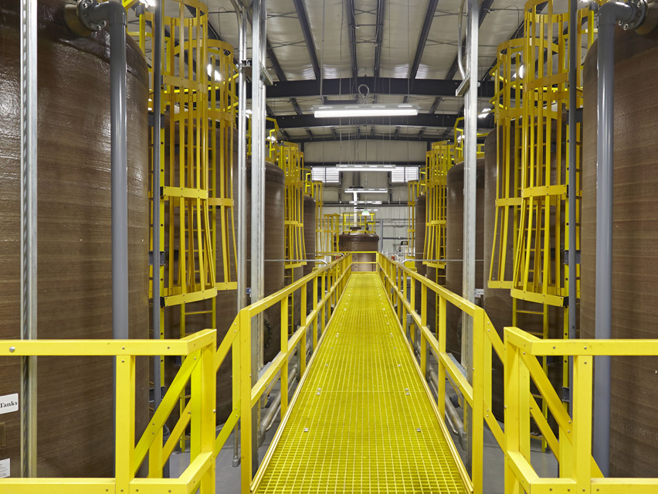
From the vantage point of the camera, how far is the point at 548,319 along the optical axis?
319 inches

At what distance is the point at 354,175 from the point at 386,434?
3289 centimetres

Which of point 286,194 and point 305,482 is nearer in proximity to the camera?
point 305,482

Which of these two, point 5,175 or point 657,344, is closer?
point 657,344

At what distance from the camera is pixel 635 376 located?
13.5 ft

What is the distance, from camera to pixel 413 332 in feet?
35.9

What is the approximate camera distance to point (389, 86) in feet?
60.1

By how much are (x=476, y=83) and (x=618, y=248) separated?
2235 millimetres

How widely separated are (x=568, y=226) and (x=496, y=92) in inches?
137

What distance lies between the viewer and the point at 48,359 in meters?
4.10

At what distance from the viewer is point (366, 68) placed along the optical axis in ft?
61.3

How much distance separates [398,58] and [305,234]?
326 inches

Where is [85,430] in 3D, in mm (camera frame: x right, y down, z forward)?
(-2035, 1552, 4466)

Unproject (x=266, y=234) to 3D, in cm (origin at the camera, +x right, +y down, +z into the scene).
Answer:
(-148, -29, 1279)

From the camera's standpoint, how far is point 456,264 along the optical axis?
13300 mm

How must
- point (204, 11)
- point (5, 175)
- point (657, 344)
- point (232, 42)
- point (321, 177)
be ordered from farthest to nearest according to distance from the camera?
point (321, 177) > point (232, 42) > point (204, 11) > point (5, 175) > point (657, 344)

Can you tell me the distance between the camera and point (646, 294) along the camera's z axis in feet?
13.3

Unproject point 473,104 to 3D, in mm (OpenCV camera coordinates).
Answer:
(1510, -1475, 5348)

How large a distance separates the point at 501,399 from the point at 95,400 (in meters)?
7.25

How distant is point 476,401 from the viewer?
3.65 meters

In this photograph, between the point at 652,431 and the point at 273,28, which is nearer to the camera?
the point at 652,431

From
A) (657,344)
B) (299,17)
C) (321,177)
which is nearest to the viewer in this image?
(657,344)

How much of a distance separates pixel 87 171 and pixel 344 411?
3647 mm
